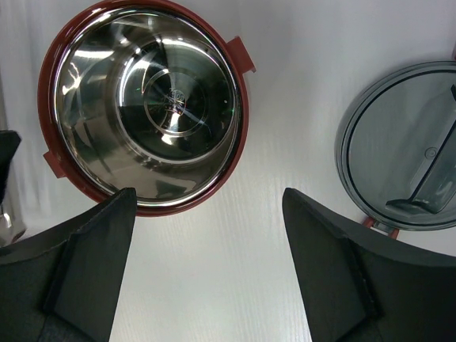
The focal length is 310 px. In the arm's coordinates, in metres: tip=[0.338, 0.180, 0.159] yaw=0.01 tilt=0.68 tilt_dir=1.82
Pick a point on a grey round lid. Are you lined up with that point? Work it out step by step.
Grey round lid: at (400, 142)
Where the gripper would land if lowered straight down: (227, 163)
Error right in the picture ≈ 0.137 m
Error up in the picture ≈ 0.006 m
Picture right, in the arm's axes = (cos(yaw), sin(yaw)) = (cos(0.01), sin(0.01)) = (1.000, 0.010)
Picture up, in the arm's axes = (-sin(yaw), cos(yaw)) = (-0.010, 1.000)
Move = error right · picture right + error up · picture up = 0.137 · (1.000, 0.010) + 0.006 · (-0.010, 1.000) = (0.137, 0.007) m
Target = tip + move = (0.338, 0.180) + (0.137, 0.007) = (0.475, 0.187) m
Length of the move = √(0.137² + 0.007²) = 0.137 m
Lined up (within 0.02 m)? 0.137 ≥ 0.02, so no
